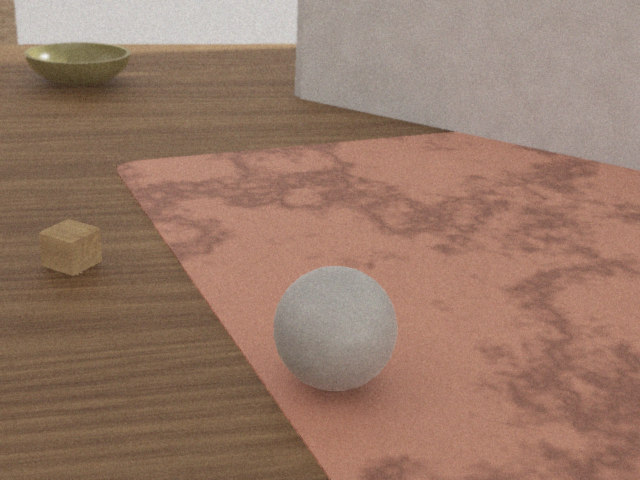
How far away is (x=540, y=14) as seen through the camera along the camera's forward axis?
21.93 inches

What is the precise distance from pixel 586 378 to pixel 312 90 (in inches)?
15.55

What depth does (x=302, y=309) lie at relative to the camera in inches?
11.45

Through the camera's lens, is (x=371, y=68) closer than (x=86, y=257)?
No

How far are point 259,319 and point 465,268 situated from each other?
4.20 inches

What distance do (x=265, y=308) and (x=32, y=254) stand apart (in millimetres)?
117

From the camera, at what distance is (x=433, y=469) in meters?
0.27

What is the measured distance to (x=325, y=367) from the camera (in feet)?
0.95

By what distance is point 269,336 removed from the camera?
343 mm

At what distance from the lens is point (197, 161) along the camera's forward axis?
53.2 centimetres

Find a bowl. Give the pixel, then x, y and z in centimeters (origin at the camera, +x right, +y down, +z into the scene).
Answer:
(78,55), at (-19.7, -15.1, 72.9)

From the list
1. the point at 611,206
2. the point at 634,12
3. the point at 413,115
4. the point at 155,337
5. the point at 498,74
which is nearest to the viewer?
the point at 155,337

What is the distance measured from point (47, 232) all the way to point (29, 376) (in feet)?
0.29

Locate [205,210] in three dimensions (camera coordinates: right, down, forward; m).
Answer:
(-0.059, -0.015, 0.460)

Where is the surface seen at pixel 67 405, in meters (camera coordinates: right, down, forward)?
(-0.084, 0.055, 0.297)

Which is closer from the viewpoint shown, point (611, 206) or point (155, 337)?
point (155, 337)

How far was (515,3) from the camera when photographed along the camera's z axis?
56.4cm

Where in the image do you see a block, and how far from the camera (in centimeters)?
[70, 247], 37.8 centimeters

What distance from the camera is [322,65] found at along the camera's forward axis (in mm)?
658
